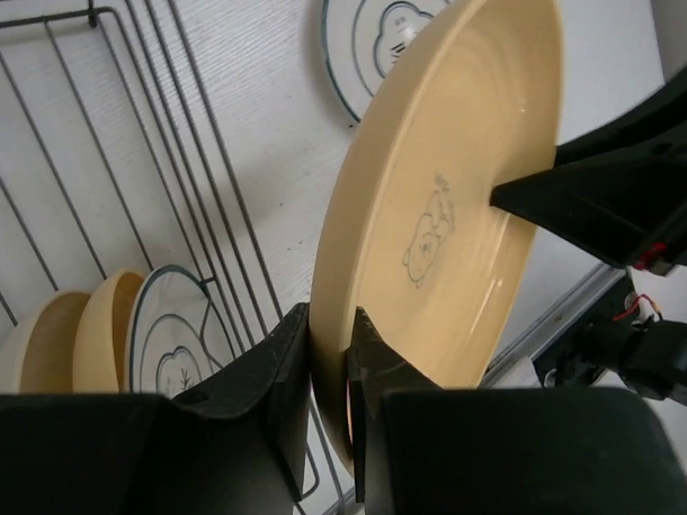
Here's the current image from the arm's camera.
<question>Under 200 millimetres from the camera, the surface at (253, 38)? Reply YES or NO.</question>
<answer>NO</answer>
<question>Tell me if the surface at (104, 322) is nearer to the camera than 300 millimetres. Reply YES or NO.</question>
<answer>YES</answer>
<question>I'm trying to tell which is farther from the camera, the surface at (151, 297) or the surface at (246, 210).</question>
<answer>the surface at (246, 210)</answer>
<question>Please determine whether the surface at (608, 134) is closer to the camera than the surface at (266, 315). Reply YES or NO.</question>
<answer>YES</answer>
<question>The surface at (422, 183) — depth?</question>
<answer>178 millimetres</answer>
